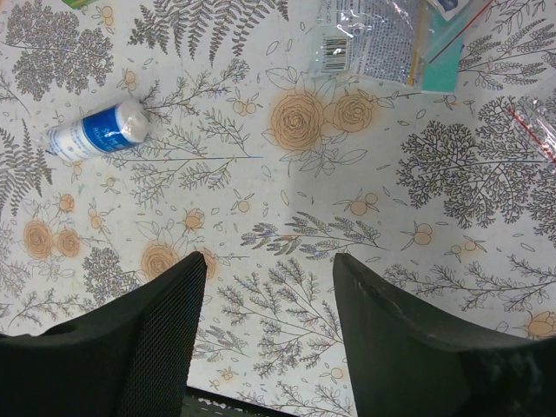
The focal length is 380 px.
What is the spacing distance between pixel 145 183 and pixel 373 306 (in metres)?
0.275

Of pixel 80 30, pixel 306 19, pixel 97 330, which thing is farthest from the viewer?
pixel 80 30

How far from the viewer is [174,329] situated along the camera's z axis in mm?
103

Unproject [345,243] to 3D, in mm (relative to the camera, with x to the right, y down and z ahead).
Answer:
(49, 26, 276)

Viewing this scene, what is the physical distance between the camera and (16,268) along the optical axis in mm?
387

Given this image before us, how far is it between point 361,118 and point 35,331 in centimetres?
39.0

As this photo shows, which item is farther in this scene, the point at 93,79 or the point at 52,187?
the point at 52,187

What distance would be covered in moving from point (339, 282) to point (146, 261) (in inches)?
9.37

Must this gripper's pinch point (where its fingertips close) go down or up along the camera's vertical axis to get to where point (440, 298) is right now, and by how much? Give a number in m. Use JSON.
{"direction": "down", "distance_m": 0.042}

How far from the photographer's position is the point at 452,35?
0.781ft

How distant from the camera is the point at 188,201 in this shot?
0.314 m

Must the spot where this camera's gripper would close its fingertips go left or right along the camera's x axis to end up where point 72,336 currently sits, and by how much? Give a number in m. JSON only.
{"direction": "left", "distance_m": 0.034}

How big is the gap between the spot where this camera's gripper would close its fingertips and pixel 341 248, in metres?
0.139

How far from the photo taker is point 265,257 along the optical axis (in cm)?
29.7

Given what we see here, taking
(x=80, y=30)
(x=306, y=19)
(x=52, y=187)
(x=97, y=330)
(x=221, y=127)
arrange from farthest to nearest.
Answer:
(x=52, y=187)
(x=80, y=30)
(x=221, y=127)
(x=306, y=19)
(x=97, y=330)

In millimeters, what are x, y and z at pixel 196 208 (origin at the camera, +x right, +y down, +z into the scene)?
(-68, 0, 312)

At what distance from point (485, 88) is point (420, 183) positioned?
0.232 ft

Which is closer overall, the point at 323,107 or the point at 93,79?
the point at 323,107

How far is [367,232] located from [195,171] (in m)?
0.145

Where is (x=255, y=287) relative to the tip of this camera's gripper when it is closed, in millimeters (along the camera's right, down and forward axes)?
(-15, 44, 154)

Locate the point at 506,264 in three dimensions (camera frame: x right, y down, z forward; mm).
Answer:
(149, 37, 245)

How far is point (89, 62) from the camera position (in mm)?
330

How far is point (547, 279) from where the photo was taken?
238 millimetres

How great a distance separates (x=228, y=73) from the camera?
0.290m

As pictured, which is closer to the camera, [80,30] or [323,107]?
[323,107]

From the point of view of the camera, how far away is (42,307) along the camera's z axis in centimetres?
38.1

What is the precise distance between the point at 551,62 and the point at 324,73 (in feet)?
0.451
